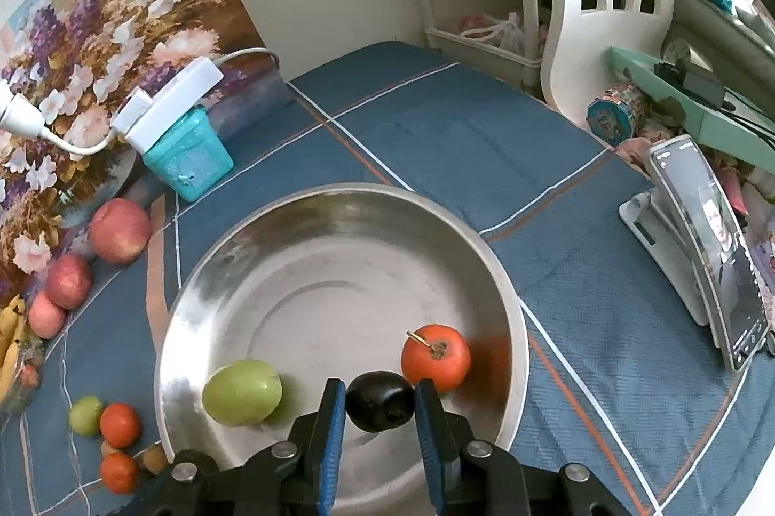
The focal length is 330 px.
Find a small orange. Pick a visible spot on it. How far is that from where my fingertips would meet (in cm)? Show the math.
Where the fingertips would meet: at (379, 394), depth ≈ 12.9 cm
Small orange: at (435, 353), depth ≈ 15.6 cm
Ahead = object depth - fingertip depth = 15.6 - 12.9 = 2.7 cm
Right of the fingertips ≈ 2.8 cm
Down from the fingertips ≈ -1.3 cm
Total distance = √(ahead² + right² + down²) = √(2.7² + 2.8² + (-1.3)²) = 4.1 cm
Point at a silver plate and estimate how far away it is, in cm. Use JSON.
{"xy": [317, 288], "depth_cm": 22.6}
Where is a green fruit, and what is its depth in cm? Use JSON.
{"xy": [243, 391], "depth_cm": 16.9}
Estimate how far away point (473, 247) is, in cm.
17.3
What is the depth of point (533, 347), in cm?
17.4
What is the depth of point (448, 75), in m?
0.314
